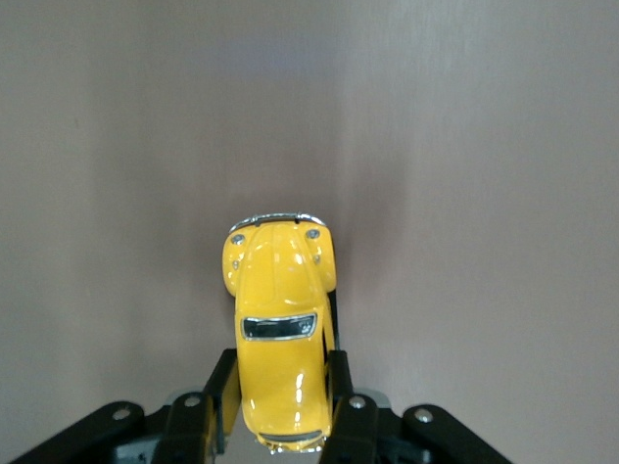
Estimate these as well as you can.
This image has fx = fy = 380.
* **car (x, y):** [280, 321]
